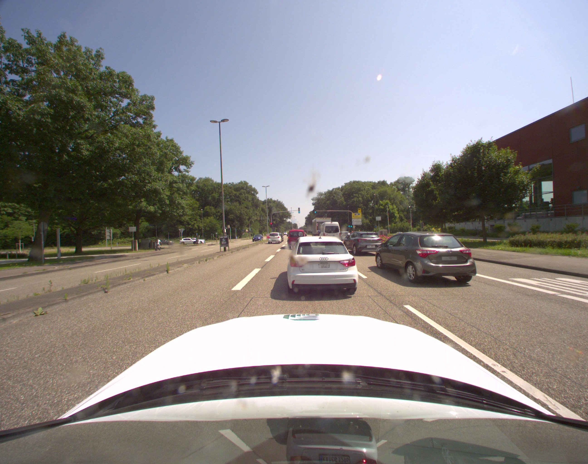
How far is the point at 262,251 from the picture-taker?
18.0 metres

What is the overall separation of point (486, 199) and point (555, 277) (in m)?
11.8

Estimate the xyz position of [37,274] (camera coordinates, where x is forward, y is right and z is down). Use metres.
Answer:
(11.52, -13.67, 2.25)

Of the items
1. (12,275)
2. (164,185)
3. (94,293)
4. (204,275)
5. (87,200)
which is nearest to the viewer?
(94,293)

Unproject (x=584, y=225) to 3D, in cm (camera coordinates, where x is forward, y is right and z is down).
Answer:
(1851, 2406, -47)

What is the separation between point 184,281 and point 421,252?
725cm

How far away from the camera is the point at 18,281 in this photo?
9.80 metres

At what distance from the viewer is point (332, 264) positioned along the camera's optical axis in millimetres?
4960

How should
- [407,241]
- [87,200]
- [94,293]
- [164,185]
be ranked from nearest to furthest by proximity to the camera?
[94,293] < [407,241] < [87,200] < [164,185]

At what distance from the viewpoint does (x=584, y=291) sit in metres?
5.37

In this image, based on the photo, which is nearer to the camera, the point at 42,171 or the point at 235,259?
the point at 235,259

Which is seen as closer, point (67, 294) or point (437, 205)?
point (67, 294)

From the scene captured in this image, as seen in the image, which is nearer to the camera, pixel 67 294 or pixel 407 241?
pixel 67 294

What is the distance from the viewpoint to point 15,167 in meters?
13.2

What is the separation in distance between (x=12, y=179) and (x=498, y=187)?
106 feet

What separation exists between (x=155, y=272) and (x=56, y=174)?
1461 centimetres

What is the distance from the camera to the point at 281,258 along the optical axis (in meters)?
12.9

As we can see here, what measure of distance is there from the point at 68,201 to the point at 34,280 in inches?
380

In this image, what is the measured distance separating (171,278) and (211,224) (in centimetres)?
7361

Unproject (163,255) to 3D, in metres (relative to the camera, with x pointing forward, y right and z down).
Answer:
(20.80, -12.74, 2.36)

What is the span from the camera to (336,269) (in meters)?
4.90

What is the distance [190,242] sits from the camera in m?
52.0

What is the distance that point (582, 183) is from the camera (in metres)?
19.8
